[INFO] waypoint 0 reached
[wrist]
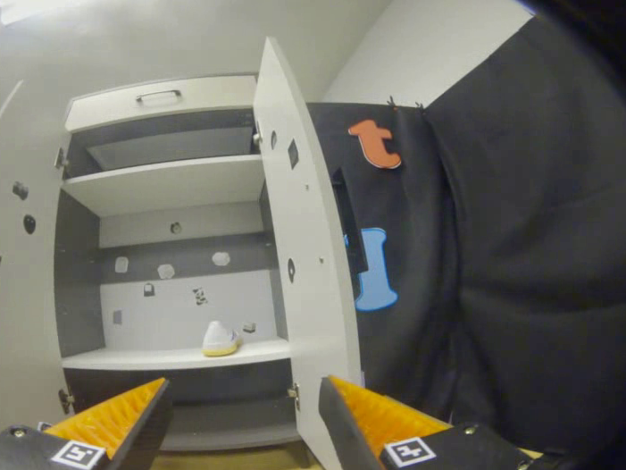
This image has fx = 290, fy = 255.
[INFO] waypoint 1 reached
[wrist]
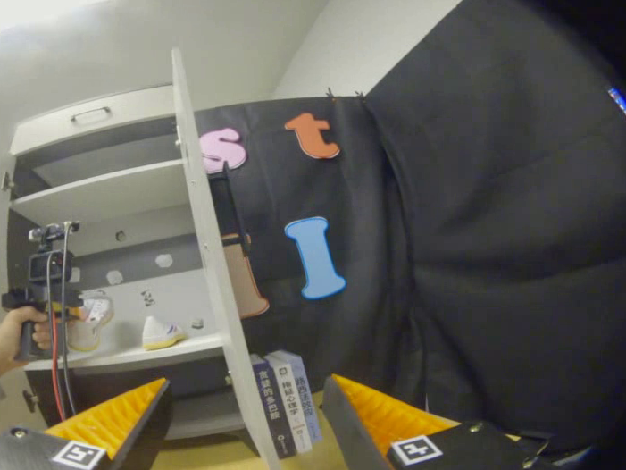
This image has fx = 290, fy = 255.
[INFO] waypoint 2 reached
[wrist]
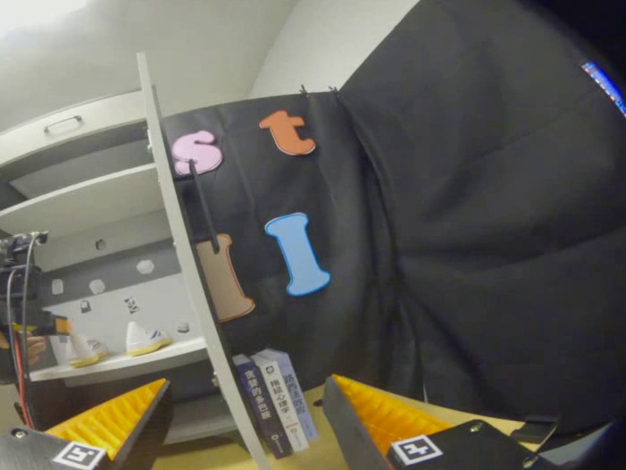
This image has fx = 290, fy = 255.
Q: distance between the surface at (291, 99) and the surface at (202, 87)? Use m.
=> 1.407
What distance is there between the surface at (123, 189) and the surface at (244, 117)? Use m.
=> 0.709
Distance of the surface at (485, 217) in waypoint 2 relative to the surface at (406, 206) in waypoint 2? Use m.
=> 0.335
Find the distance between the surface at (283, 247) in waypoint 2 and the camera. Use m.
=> 0.951
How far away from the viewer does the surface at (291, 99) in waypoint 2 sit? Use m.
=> 1.195
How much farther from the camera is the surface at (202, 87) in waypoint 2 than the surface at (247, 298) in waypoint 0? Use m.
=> 1.302
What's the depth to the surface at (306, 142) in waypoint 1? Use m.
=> 1.104
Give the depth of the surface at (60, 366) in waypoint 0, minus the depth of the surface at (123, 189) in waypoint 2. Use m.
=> -0.252
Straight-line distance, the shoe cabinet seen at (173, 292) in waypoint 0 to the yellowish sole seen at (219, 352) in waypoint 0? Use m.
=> 0.333
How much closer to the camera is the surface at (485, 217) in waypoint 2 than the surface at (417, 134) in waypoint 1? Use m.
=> 0.271
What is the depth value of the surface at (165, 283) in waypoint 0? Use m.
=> 0.704
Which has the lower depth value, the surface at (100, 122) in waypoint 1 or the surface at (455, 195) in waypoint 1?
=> surface at (100, 122) in waypoint 1
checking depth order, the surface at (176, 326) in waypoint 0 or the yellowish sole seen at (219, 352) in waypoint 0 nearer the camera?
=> yellowish sole seen at (219, 352) in waypoint 0
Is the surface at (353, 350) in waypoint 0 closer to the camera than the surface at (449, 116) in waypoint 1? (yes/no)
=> Yes.
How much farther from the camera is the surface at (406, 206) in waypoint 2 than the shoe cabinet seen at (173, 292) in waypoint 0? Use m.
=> 0.312
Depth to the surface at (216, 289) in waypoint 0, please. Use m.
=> 0.738
